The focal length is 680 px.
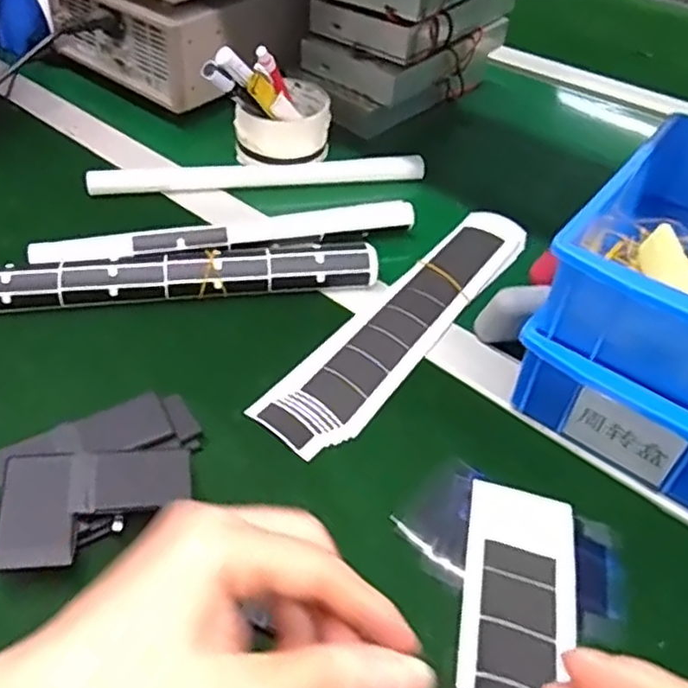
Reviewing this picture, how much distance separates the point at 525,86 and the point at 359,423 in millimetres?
498

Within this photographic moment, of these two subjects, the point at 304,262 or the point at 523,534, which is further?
the point at 304,262

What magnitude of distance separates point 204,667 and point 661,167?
0.430 m

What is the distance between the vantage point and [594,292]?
1.162 feet

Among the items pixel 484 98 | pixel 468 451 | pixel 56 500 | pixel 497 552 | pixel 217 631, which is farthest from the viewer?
pixel 484 98

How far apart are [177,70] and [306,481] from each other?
0.420m

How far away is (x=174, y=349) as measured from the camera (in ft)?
1.460

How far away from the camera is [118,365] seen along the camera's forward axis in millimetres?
433

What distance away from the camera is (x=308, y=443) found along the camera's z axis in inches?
16.04

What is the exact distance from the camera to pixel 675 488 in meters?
0.399

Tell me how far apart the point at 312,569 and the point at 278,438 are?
0.572ft

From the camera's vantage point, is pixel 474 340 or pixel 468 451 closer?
pixel 468 451

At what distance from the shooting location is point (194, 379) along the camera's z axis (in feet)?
1.406

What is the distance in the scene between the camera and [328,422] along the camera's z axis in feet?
1.372

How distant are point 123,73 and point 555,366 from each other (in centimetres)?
53.7

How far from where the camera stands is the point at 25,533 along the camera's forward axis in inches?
12.94

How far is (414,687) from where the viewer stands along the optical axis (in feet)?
0.693

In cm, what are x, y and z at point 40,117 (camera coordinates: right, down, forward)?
(-31.6, -23.4, 65.6)

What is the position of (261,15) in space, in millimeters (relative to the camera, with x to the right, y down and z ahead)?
(-82, -328, 643)

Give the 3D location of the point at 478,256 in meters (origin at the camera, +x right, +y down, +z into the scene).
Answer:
(0.102, -0.069, 0.538)

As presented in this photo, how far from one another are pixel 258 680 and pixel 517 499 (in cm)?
22.1

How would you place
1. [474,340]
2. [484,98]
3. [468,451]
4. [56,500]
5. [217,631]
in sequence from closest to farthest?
[217,631], [56,500], [468,451], [474,340], [484,98]

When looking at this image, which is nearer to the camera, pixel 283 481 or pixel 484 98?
pixel 283 481
